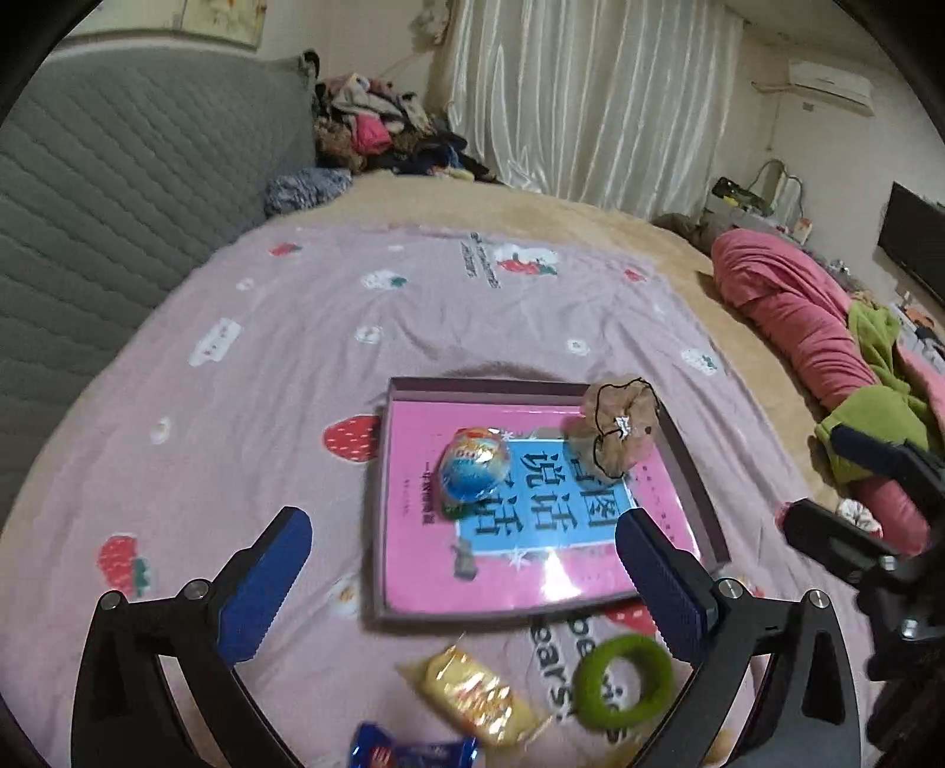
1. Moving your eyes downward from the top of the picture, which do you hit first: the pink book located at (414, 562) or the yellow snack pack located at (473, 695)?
the pink book
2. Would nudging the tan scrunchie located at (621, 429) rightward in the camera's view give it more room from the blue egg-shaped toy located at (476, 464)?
yes
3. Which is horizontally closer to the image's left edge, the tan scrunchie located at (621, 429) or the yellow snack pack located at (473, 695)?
the yellow snack pack
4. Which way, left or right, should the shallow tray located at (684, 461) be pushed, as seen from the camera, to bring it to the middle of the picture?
left
